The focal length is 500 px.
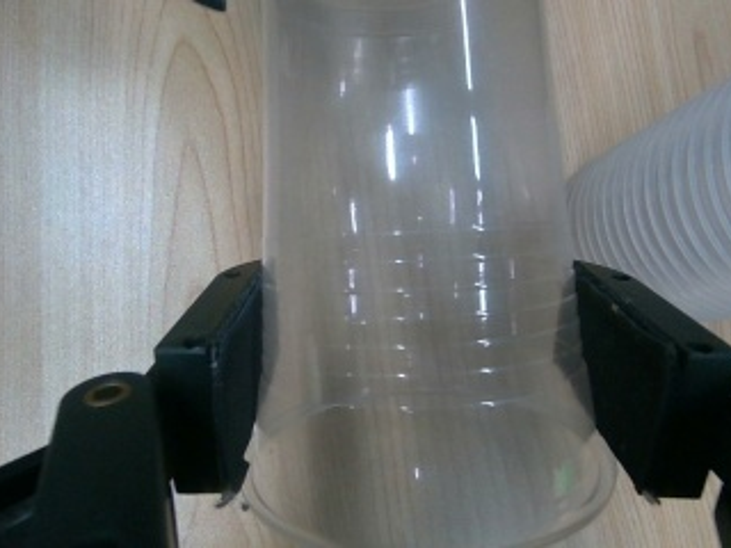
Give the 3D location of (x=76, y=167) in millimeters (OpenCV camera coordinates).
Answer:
(-94, -35, 162)

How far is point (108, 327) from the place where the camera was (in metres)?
0.16

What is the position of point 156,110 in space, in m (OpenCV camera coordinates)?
(-0.072, -0.056, 0.170)

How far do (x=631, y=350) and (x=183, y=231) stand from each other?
0.451ft

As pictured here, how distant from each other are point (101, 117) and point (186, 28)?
44mm

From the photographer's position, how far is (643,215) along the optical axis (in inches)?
5.78

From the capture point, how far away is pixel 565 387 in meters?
0.10

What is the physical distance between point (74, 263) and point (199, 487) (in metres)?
0.11

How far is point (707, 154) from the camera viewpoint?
0.12 meters

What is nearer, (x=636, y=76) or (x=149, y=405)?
(x=149, y=405)

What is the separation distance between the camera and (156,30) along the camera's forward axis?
0.574ft

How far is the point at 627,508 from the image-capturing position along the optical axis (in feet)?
0.59

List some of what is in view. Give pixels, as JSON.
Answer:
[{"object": "clear cup", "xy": [423, 284]}]

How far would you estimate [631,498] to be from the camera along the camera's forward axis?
7.11 inches

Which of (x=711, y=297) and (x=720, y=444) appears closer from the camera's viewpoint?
(x=720, y=444)

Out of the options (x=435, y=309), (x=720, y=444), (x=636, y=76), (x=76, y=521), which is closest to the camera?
(x=76, y=521)

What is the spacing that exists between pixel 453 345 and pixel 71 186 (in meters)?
0.13

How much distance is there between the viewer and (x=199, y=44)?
17.7cm
